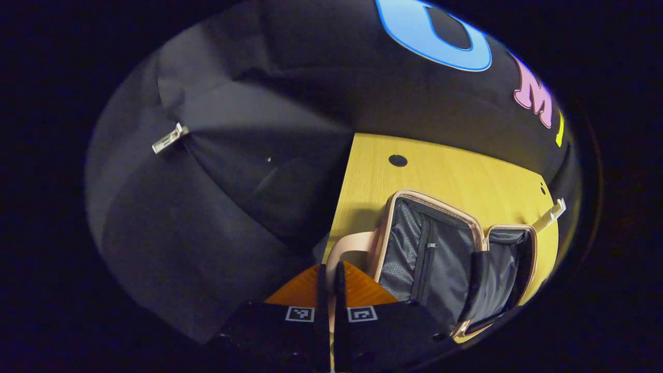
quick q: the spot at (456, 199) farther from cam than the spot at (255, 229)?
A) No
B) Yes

A)

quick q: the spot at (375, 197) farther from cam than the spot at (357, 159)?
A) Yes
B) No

B)

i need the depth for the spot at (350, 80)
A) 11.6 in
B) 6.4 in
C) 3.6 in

A)

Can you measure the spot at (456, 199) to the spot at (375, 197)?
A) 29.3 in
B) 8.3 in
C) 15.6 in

B)

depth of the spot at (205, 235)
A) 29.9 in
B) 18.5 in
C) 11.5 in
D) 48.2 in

C)

